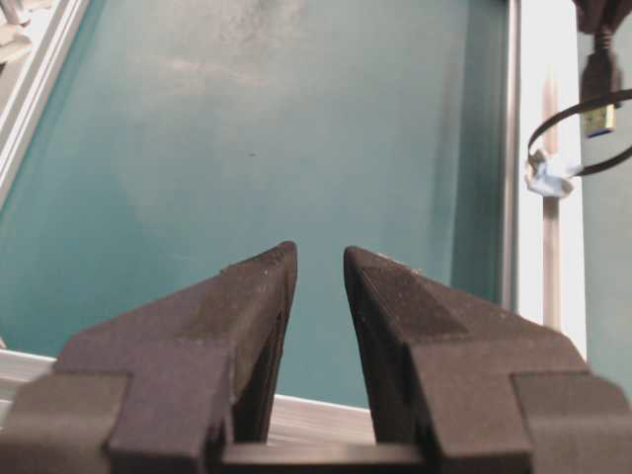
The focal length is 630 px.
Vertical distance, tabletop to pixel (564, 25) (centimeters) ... 2.8
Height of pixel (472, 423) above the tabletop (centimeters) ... 22.2
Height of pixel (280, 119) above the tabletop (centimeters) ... 0.0
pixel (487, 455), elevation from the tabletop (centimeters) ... 22.4
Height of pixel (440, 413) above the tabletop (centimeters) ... 22.1
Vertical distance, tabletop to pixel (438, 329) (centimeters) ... 21.2
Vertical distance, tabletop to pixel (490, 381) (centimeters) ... 21.9
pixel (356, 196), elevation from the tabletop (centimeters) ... 0.0
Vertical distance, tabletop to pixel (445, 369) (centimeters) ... 21.8
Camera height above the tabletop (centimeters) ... 27.9
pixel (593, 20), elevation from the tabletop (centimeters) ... 10.3
